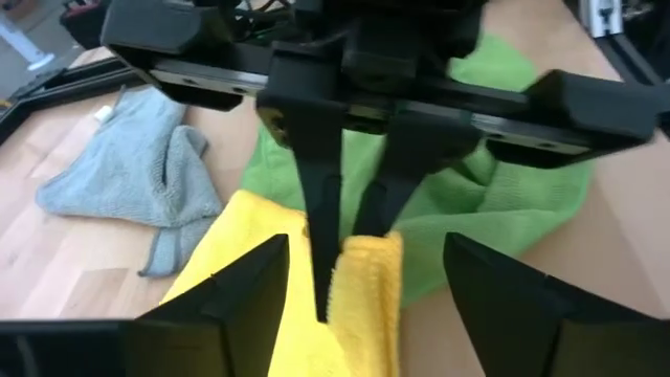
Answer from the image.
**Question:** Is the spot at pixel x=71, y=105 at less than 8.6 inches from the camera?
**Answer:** No.

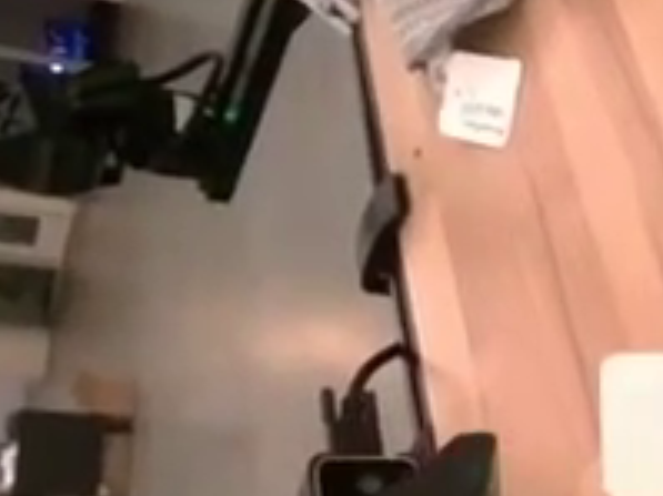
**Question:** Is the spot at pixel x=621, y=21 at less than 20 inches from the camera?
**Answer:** Yes.

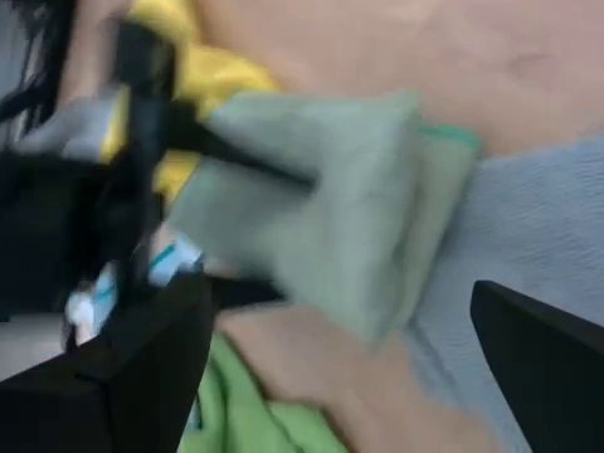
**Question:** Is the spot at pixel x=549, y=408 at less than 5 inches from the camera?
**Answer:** Yes.

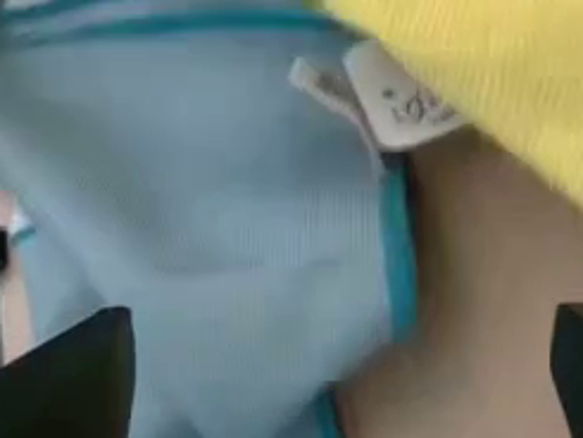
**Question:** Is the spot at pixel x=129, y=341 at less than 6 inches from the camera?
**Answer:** Yes.

